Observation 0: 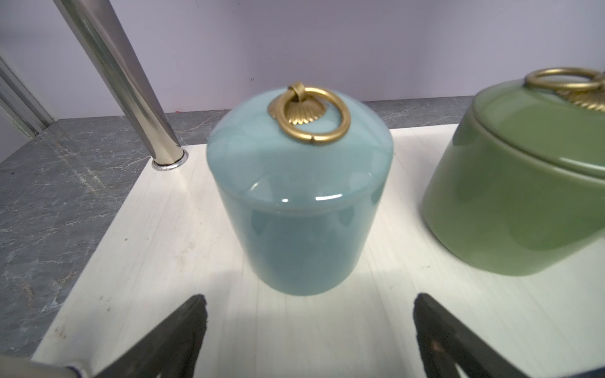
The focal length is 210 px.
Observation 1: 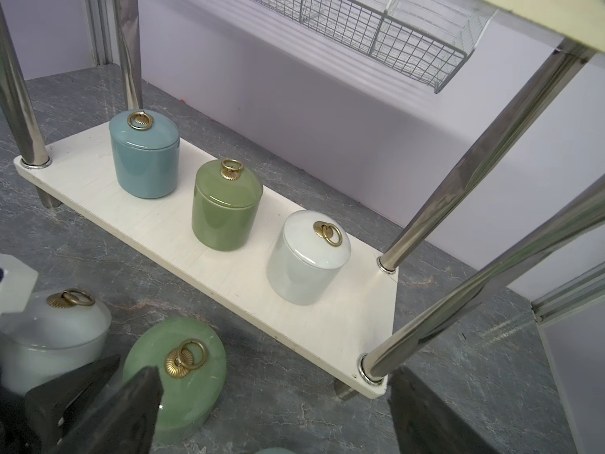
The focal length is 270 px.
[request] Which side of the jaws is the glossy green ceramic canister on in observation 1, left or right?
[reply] left
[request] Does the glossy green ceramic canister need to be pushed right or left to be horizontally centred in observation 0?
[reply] left
